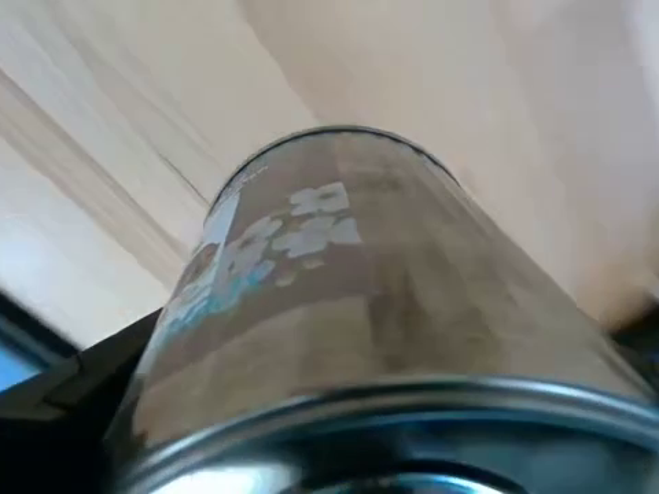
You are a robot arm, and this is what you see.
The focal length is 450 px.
the surface at (45, 104) depth - 7.3 inches
farthest of the surface at (466, 153) and the surface at (231, 89) - The surface at (466, 153)
the surface at (571, 100) camera range - 8.5 inches
distance camera to the surface at (256, 103) - 7.7 inches
sensor-to-surface at (475, 161) distance - 8.9 inches
the surface at (231, 89) / the surface at (256, 103) distance - 0.5 inches
